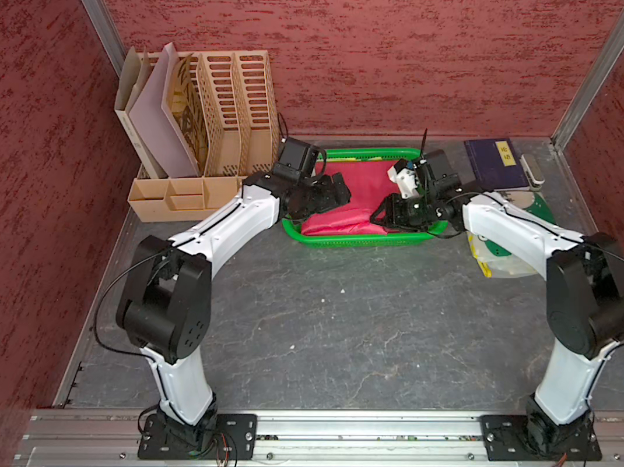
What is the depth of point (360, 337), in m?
0.87
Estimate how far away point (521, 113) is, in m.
1.20
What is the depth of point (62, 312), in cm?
85.8
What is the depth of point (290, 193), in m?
0.67
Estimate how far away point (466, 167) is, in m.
1.17
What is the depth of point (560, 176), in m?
1.18
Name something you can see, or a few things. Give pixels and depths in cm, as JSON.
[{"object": "brown patterned book", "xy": [185, 103], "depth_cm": 102.7}, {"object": "lilac folder", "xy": [167, 152], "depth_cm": 98.8}]
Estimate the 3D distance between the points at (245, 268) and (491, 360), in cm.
56.1
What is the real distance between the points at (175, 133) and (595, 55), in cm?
102.4
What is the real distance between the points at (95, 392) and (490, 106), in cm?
113.6
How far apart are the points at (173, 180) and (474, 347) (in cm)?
77.5
